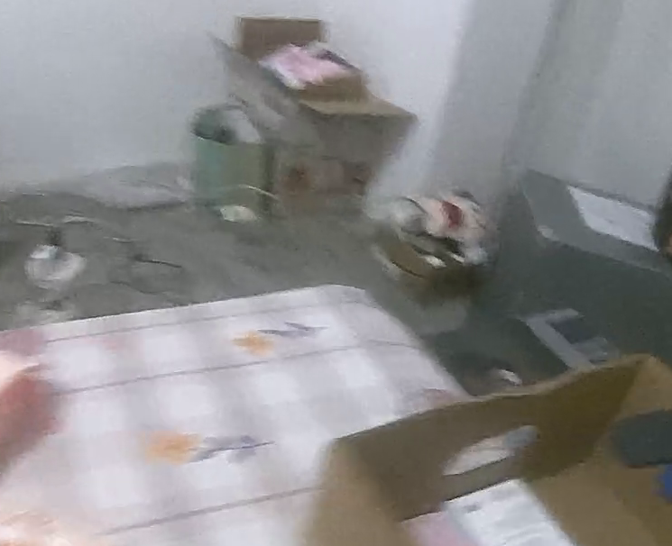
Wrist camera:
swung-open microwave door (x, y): No swung-open microwave door in view
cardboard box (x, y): 648,532
